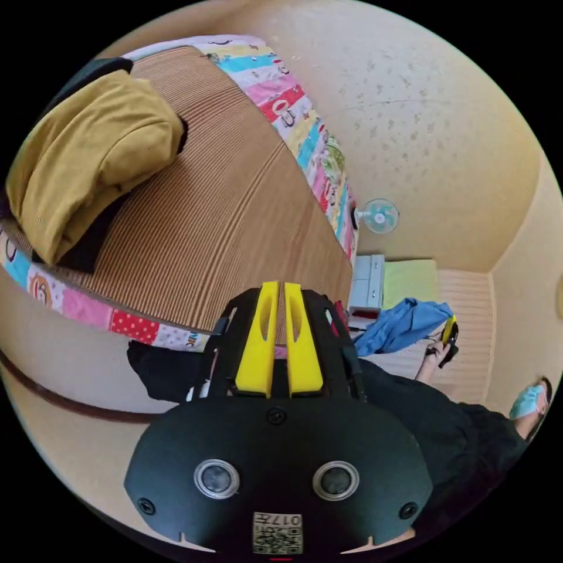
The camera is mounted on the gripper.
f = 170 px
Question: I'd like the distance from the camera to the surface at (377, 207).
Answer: around 134.2cm

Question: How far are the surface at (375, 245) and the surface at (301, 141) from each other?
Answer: around 201.9cm

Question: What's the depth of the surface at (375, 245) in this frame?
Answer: around 224.3cm

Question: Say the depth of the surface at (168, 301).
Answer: around 32.8cm

